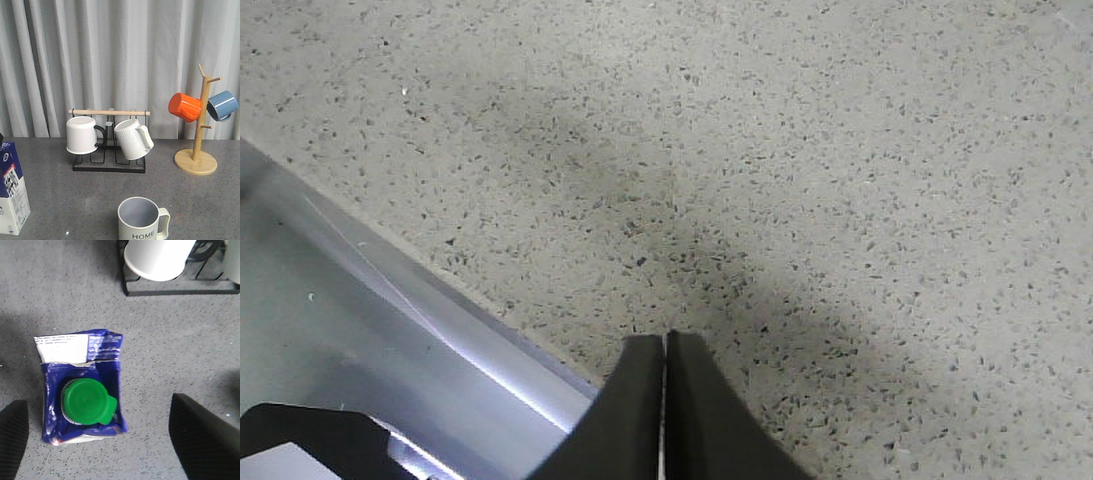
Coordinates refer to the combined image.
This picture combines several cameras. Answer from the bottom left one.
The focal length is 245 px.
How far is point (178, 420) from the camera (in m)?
0.101
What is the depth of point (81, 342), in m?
0.185
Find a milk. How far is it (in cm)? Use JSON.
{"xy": [82, 386], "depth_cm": 17.4}
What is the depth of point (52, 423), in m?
0.174
